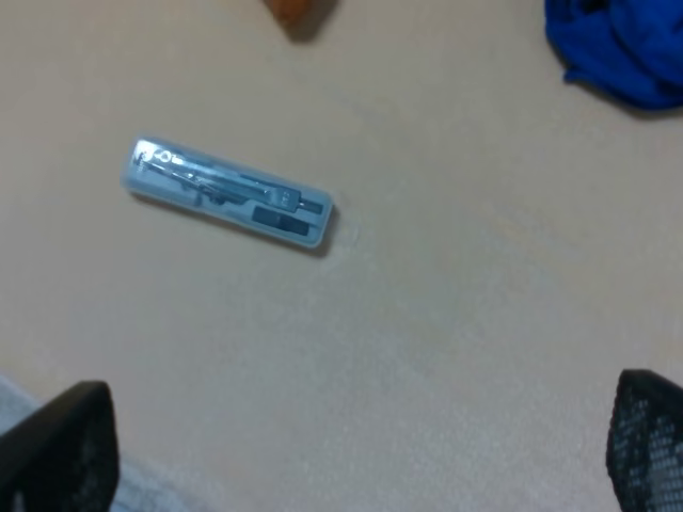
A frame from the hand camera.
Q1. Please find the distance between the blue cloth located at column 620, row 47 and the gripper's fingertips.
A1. 0.363 m

